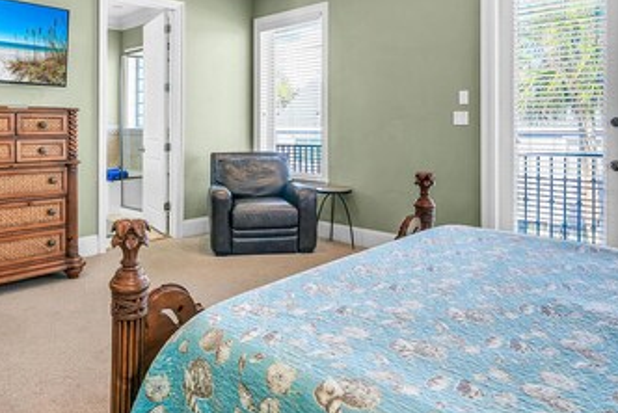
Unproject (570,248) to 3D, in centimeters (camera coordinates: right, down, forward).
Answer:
(99, 16, 223)

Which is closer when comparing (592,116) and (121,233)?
(121,233)

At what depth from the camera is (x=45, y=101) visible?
3.95 m

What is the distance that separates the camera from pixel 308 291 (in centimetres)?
151

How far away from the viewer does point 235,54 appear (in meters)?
5.72

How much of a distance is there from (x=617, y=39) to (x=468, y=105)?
39.8 inches

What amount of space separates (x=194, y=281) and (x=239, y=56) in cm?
299

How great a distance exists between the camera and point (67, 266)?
3.65m

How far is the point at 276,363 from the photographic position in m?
1.05

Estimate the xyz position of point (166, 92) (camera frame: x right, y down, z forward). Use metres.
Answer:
(-1.49, -1.19, 5.22)

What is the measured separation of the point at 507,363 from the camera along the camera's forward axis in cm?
113

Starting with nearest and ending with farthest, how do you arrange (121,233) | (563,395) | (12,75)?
(563,395) → (121,233) → (12,75)

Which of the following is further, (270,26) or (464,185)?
(270,26)

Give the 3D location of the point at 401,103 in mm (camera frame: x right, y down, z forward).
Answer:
(770, -915, 4794)

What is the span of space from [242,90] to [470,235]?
13.1ft

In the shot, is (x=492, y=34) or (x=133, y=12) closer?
(x=492, y=34)

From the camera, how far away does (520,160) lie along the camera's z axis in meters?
4.28

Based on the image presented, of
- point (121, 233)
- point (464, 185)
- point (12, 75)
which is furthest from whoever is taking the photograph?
point (464, 185)

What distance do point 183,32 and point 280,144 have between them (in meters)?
1.61

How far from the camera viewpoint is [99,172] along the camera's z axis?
438 centimetres

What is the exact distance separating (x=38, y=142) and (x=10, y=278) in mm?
959

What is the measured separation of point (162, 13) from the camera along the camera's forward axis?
5153mm

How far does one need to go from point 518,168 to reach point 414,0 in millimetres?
1658
